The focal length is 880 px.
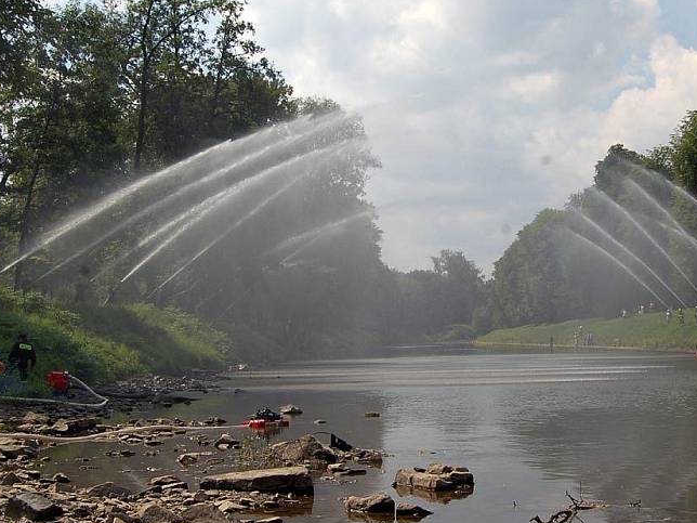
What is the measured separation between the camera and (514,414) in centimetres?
3084

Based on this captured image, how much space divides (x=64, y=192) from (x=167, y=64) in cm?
1602

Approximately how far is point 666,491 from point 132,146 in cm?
6478

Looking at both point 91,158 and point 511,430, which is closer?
point 511,430

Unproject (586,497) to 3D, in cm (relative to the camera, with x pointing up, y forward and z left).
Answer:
(-434, 1609, -437)

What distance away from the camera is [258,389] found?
153 ft

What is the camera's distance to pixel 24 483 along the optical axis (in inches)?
663

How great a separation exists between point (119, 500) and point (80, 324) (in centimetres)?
3763

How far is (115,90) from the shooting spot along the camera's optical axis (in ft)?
207

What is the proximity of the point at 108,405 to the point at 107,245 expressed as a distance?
3295 centimetres

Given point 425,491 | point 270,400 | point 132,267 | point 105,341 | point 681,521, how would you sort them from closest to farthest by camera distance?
point 681,521 → point 425,491 → point 270,400 → point 105,341 → point 132,267

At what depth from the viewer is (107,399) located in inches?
1450

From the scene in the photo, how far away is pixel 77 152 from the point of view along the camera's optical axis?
55.9m

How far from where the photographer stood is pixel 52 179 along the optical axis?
58331 mm

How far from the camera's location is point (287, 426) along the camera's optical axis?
92.7 ft

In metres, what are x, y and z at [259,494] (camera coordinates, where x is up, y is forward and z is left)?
(-4.39, 16.61, 1.68)

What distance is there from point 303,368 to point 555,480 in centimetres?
5377

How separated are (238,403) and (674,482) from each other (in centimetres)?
2315

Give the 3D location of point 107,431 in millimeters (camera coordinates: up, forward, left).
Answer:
(-5032, 26161, 7129)

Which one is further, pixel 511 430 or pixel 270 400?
pixel 270 400

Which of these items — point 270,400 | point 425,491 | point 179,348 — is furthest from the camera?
point 179,348

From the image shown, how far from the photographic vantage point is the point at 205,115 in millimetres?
76360

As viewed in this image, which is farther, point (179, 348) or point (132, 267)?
point (132, 267)
